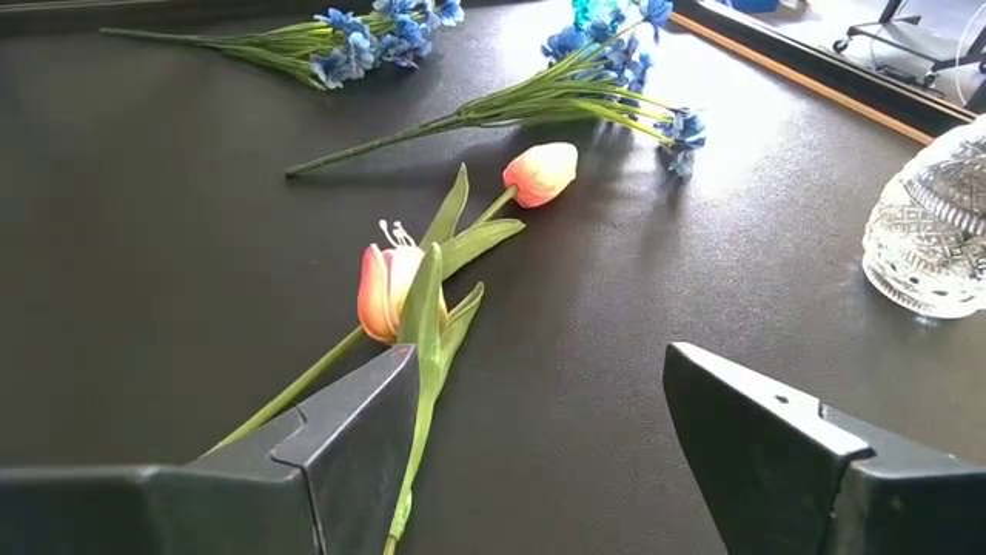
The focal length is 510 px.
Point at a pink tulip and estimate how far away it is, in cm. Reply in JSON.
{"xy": [539, 171], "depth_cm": 29.8}
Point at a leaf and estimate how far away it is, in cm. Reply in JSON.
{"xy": [456, 193], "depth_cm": 28.3}
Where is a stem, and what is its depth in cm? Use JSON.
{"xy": [319, 367], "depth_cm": 21.9}
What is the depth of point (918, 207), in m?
0.24
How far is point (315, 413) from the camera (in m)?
0.07
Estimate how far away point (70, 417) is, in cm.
20.0
